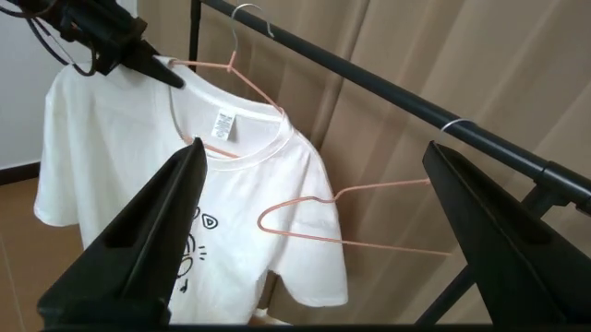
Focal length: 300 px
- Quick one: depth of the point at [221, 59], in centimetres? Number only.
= 106.2
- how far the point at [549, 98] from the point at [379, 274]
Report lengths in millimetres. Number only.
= 592
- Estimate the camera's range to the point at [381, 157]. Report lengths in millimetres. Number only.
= 709
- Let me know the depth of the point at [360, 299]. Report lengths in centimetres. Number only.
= 94.1
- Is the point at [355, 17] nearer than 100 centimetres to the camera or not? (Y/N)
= Y.
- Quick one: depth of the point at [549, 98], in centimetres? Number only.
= 45.2
